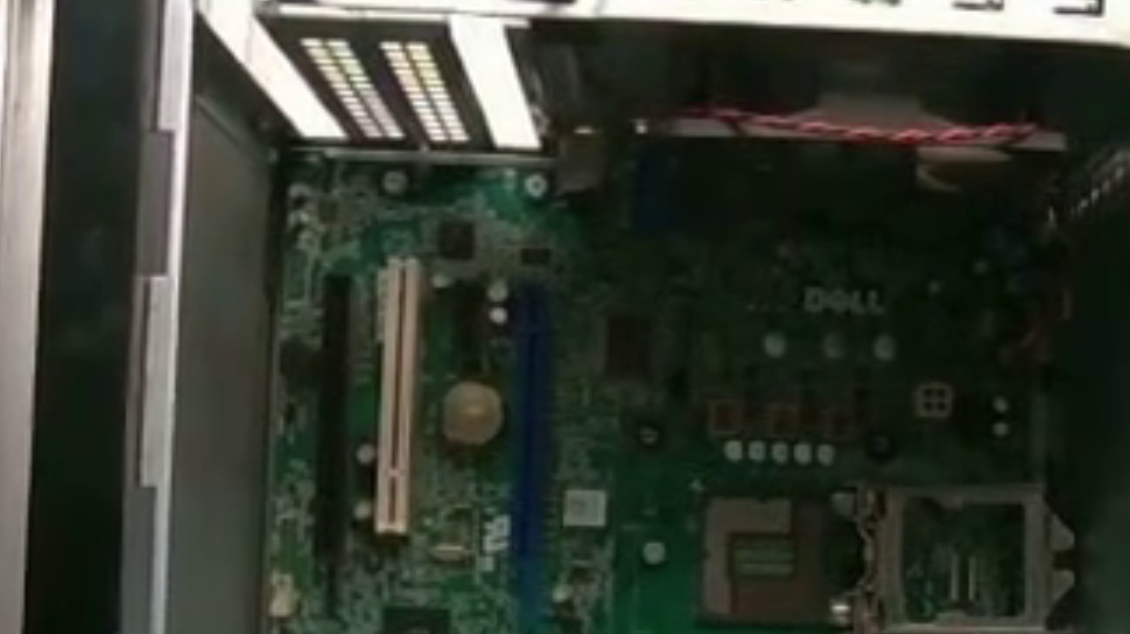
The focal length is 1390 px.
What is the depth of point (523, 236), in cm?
44.4
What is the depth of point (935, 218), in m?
0.448
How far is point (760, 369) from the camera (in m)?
0.445
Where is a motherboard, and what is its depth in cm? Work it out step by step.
Position in the image: (655, 460)
Endpoints: (270, 512), (1063, 553)
Size in the image = √((1063 - 270)² + (553 - 512)²) = 794 px
Real size ≈ 24.7 cm
Depth = focal length × real size / size in the image = 1390 × 24.7 / 794 = 43.2 cm
